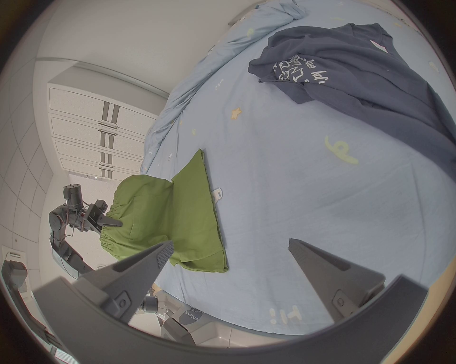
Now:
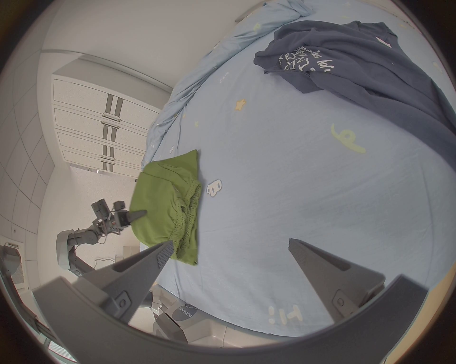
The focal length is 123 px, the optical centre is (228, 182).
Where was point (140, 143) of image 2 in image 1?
[137, 149]
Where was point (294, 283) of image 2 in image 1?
[293, 285]
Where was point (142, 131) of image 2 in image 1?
[140, 137]
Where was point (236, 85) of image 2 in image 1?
[232, 93]
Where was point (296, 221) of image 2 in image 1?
[293, 229]
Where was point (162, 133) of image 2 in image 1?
[159, 140]
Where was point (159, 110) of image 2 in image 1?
[156, 116]
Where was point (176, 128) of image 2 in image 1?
[173, 135]
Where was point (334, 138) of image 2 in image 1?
[327, 150]
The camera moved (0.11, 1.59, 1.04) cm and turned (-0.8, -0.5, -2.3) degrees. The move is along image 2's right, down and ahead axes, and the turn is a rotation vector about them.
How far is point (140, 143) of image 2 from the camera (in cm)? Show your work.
In image 1: (137, 149)
Lens distortion: too large to triangulate
Depth by eye ≈ 141.1 cm
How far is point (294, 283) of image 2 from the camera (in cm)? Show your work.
In image 1: (293, 285)
Lens distortion: too large to triangulate
Depth by eye ≈ 11.4 cm
